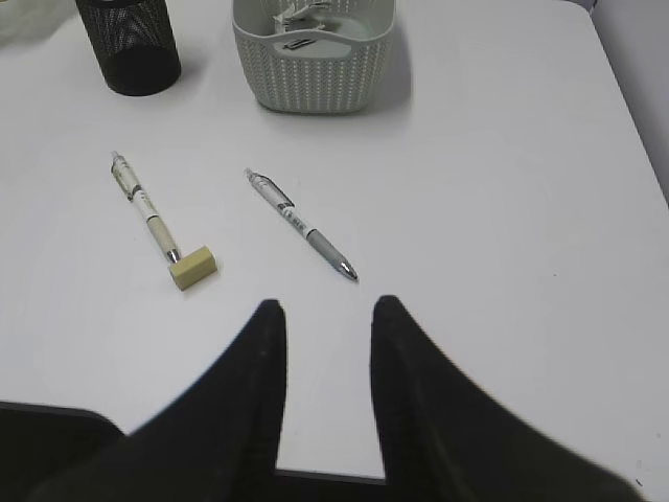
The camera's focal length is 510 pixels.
Estimate depth: pixel [525, 268]. (Unit: meters) Leave out the unit. 0.406
i need the depth for pixel [522, 62]
(Unit: meters) Leave out the unit. 0.567
Which of these two is further from the camera: pixel [609, 460], pixel [579, 80]? pixel [579, 80]
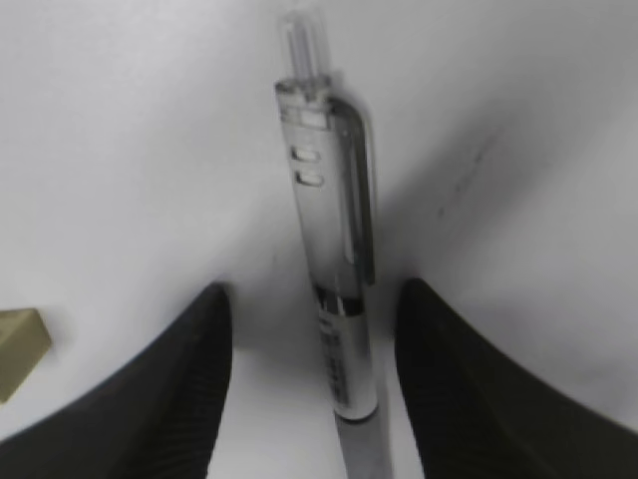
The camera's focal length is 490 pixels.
Estimate depth: pixel [189, 350]. (Unit: meters) Leave out the unit. 0.088
i need the depth for pixel [281, 69]
(Unit: meters) Leave out the unit. 0.091
Which of these two is further from the camera: pixel [115, 278], pixel [414, 121]? pixel [115, 278]
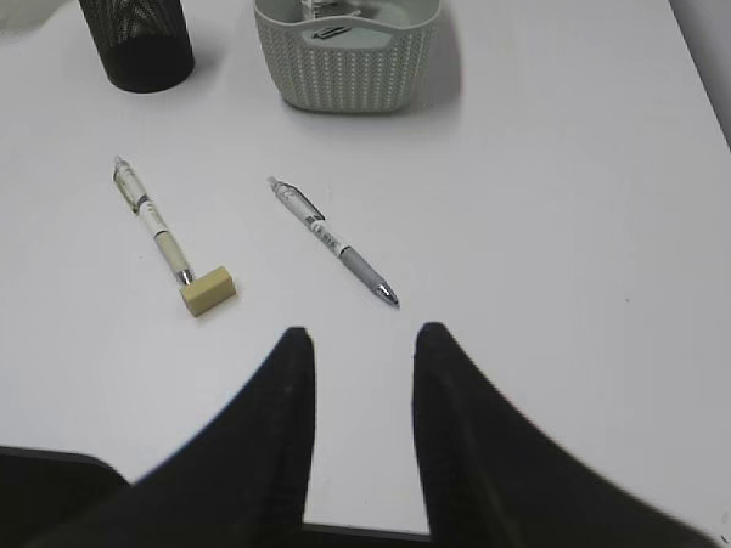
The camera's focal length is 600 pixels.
Estimate depth: pixel [84, 168]. (Unit: meters) Leave out the unit. 0.461
i need the depth for pixel [530, 220]
(Unit: meters) Leave out the unit. 0.441
Which of these two is further from the camera: pixel [605, 396], pixel [37, 142]? pixel [37, 142]
